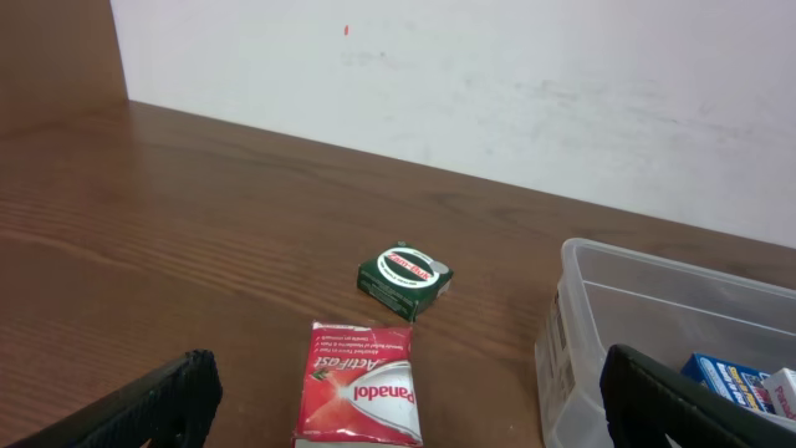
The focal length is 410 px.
L/R offset from the jaws to the blue box @ (734, 380): Right 25 cm
remaining fingertip advance to the blue box @ (734, 380): 14 cm
the small green box @ (404, 279) from gripper fingertips: 25 cm
the blue box @ (734, 380) up/down offset (gripper frame): Down 16 cm
